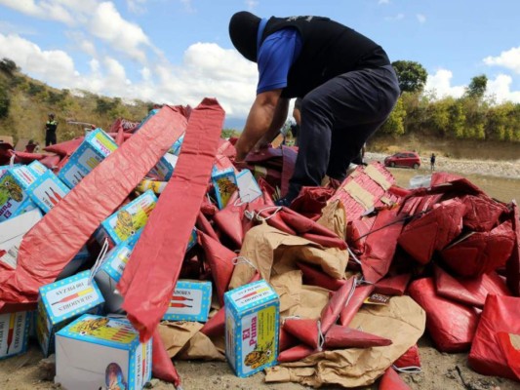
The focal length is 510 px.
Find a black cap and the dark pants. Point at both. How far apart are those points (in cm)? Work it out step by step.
Black cap: at (245, 33), depth ~ 264.0 cm
Dark pants: at (340, 123), depth ~ 253.2 cm
Difference in the image plane ~ 67.8 cm
Depth difference = 264.0 - 253.2 = 10.8 cm
Distance = sqrt(difference in the image plane**2 + depth difference**2) = sqrt(67.8**2 + 10.8**2) = 68.7 cm
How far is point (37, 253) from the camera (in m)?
1.894
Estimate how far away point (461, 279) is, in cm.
209.8
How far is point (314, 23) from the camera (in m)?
2.506
